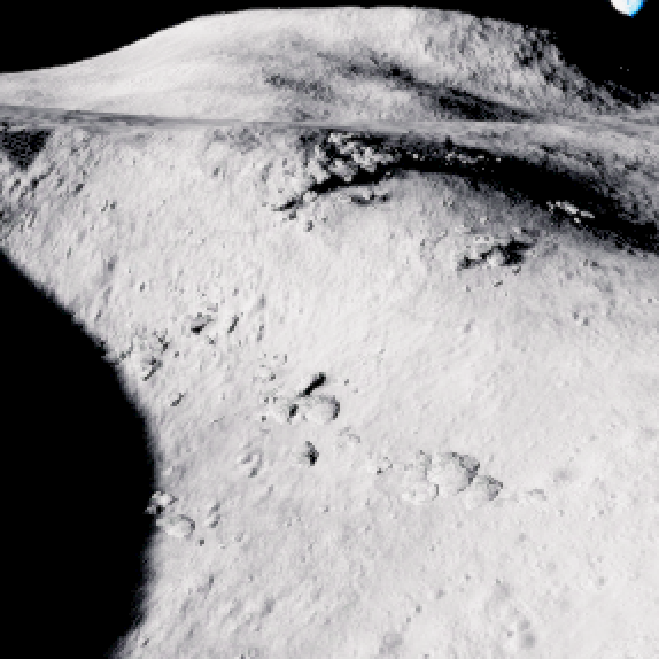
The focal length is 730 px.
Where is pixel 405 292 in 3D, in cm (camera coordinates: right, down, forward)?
(428, -196, 3977)

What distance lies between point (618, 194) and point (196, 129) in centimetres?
3560

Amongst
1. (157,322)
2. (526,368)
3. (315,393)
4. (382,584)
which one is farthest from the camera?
(157,322)

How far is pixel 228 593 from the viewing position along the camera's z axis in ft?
79.2

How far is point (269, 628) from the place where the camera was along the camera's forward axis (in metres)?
21.7

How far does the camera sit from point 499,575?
20.1m

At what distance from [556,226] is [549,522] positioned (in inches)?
1114

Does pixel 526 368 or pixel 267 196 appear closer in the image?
pixel 526 368

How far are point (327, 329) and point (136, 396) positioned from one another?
32.6ft

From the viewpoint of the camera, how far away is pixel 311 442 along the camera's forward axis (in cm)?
3204

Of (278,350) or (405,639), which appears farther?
(278,350)

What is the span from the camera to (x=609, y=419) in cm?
2546

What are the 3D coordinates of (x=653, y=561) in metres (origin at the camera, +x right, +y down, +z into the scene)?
(8.17, 5.87, 17.35)

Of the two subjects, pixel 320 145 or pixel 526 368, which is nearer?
pixel 526 368

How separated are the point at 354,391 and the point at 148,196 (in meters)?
23.0

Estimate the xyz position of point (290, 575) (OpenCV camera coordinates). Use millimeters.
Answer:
(-1140, 8013, 24181)

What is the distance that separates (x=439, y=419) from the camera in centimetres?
3033

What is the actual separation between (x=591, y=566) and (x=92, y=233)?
3806cm

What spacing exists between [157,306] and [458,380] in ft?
62.9

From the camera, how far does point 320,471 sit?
29.8 m

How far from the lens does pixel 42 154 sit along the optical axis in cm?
5404

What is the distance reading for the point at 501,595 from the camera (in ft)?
62.9

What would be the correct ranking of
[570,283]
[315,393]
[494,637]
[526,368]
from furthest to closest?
[570,283] → [315,393] → [526,368] → [494,637]
